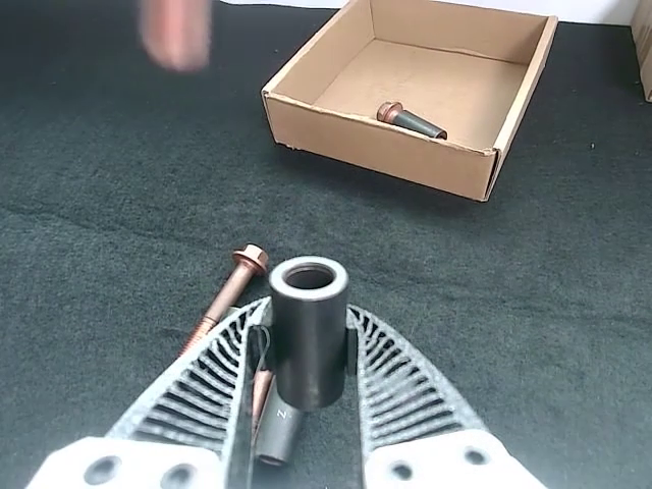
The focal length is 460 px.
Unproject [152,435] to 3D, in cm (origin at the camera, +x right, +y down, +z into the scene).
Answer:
(-3.1, 3.6, 8.5)

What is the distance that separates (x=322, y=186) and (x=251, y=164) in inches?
2.35

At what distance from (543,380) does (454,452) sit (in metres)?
0.153

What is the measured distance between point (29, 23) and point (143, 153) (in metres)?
0.337

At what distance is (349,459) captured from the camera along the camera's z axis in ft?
0.652

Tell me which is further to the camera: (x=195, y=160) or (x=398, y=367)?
(x=195, y=160)

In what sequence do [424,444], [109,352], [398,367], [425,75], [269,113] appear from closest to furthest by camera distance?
[424,444] → [398,367] → [109,352] → [269,113] → [425,75]

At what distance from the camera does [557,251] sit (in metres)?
0.250

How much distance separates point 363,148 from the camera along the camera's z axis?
0.287m

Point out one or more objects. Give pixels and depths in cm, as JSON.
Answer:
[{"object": "dark sleeve", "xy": [310, 331], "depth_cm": 11.7}, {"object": "spare bolt", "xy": [224, 290], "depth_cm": 24.7}]

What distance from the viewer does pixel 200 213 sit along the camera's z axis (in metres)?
0.307

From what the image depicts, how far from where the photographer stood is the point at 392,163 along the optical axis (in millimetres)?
284

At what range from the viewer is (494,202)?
0.278 m

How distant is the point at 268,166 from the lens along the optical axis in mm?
326

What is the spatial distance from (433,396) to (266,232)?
0.671ft

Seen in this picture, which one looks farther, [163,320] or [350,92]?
[350,92]

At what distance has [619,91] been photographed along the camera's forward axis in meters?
0.330

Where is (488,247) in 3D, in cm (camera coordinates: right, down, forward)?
(9.3, 0.5, 25.8)
